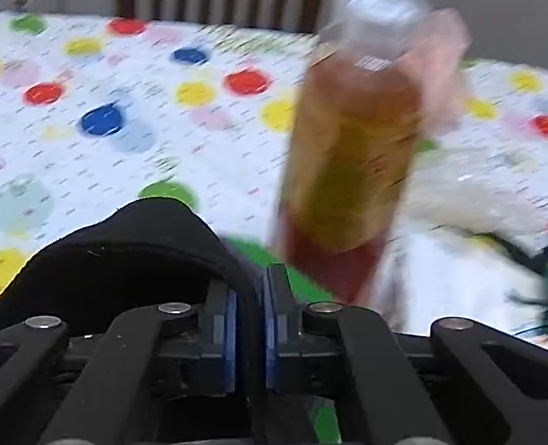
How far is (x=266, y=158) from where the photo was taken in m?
0.466

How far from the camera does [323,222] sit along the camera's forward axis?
0.978 feet

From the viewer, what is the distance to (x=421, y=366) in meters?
0.096

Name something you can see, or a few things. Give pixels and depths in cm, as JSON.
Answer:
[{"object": "black fabric mask", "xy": [125, 250], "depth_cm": 13.8}, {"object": "tall amber bottle", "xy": [353, 146], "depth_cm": 26.8}, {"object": "dotted tablecloth", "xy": [60, 113], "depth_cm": 47.5}]

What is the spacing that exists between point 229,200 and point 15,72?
0.259 metres

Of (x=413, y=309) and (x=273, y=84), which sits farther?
(x=273, y=84)

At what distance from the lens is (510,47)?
4.564 ft

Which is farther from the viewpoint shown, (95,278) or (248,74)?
(248,74)

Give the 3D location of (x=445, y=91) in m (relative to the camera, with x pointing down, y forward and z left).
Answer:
(-0.107, 0.481, -0.145)

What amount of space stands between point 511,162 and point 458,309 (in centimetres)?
24.1

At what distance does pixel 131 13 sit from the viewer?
120.8cm

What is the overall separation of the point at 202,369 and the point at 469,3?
1403 mm

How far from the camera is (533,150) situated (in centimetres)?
53.4

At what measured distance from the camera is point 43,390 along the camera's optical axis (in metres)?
0.082

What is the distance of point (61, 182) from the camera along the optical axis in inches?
16.17

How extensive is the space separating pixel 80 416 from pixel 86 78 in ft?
1.648

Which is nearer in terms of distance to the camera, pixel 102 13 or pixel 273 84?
pixel 273 84

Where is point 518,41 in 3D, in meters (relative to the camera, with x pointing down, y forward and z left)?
(-0.440, 1.381, -0.624)
